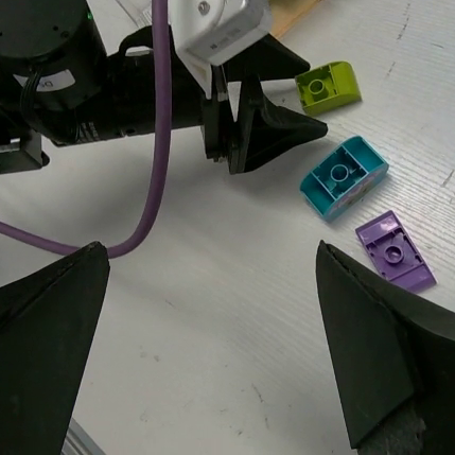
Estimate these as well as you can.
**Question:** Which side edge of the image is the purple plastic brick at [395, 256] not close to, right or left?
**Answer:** Left

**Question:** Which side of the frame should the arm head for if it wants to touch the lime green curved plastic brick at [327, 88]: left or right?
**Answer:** Right

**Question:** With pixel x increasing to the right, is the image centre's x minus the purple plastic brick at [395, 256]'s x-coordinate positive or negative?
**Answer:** Negative

